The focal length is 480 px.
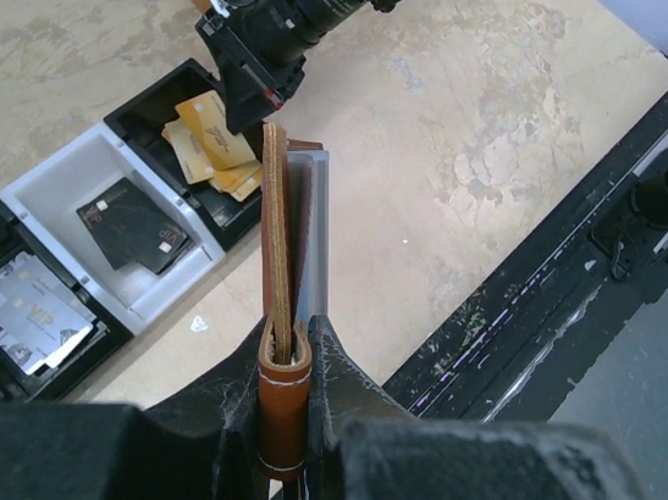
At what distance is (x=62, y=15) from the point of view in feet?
1.968

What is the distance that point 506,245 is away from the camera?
1.912ft

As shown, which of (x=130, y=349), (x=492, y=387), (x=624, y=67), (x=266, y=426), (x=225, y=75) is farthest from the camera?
(x=624, y=67)

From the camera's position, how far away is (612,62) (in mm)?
704

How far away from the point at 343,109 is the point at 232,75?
209 millimetres

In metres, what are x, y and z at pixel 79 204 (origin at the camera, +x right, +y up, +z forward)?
(-0.276, 0.050, 0.507)

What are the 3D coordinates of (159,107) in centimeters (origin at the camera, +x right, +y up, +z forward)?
(-19.6, 16.0, 52.6)

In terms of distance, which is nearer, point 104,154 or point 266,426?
point 266,426

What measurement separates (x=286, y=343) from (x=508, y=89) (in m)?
0.659

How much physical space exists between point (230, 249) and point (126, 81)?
0.270 metres

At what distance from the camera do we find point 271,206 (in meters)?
0.098

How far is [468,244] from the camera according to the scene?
0.576 m

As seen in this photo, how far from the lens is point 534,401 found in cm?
51.9

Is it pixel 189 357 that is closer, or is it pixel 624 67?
pixel 189 357

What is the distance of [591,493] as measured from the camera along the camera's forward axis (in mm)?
31

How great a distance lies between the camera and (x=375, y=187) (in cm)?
58.2

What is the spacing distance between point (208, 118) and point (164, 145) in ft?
0.229
